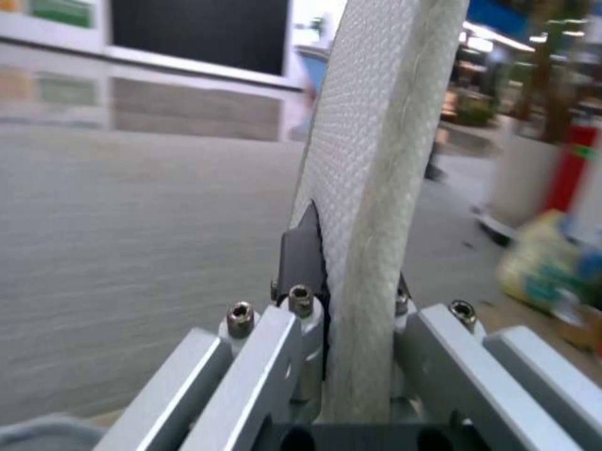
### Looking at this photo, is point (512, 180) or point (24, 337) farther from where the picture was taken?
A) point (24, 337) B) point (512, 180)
B)

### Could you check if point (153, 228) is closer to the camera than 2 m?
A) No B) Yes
B)

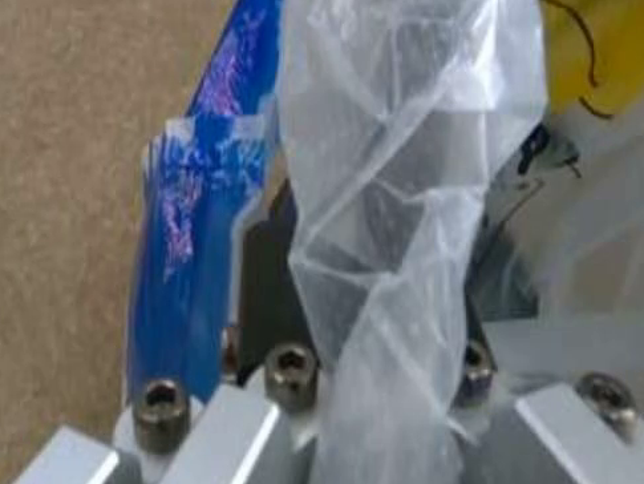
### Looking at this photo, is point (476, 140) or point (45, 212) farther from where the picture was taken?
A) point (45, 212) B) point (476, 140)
A)

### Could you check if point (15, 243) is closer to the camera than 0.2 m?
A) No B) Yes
A)

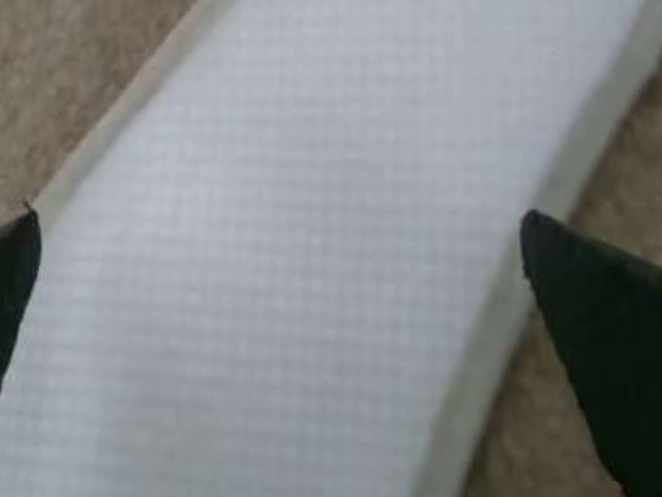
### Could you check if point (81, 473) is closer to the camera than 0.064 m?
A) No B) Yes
A)

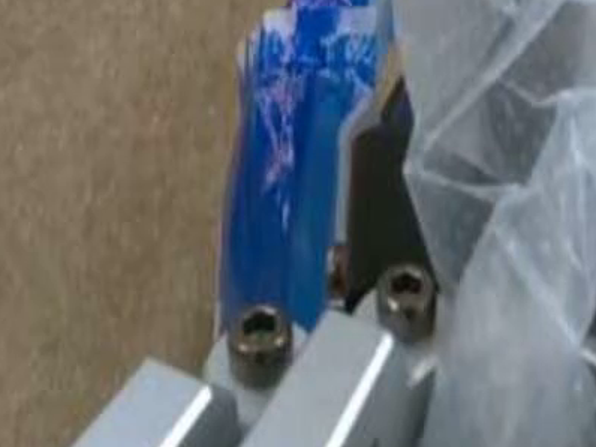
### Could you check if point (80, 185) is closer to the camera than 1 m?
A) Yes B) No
A)

